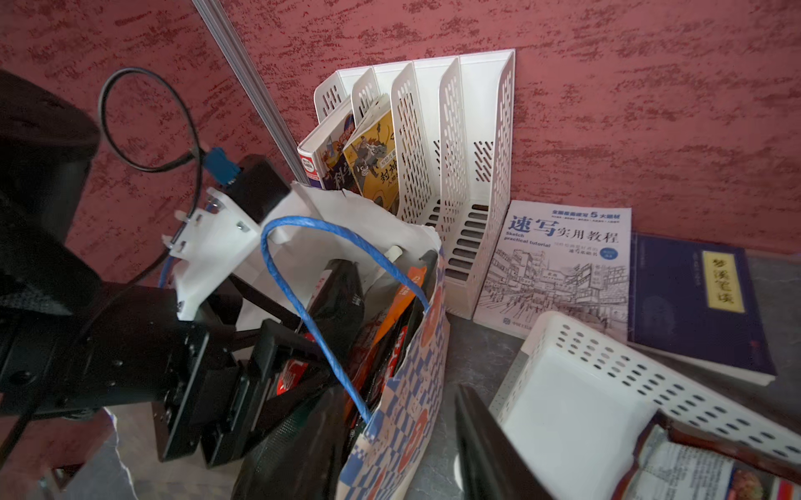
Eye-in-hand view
- Give the horizontal offset in the image from the fingertips to the white basket near (452, 96). Use inches. Digits only. Count right as positive.
= 3.2
- What is the distance between the camera and the white basket near (452, 96) in inches? Digits only.
= 16.7
